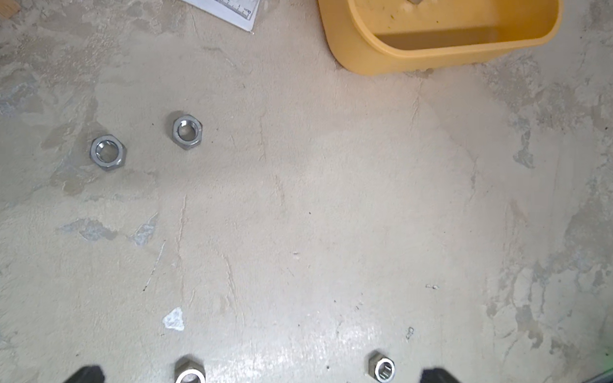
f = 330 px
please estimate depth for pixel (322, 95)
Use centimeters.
Roughly 32.1 centimeters.
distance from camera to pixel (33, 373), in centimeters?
Roughly 21.0 centimeters.
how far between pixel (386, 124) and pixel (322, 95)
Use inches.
Roughly 2.9 inches.
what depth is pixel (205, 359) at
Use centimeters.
Roughly 25.7 centimeters.
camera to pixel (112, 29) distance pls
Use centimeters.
Roughly 25.3 centimeters.
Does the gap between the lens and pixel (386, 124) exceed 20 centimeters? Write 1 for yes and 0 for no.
1
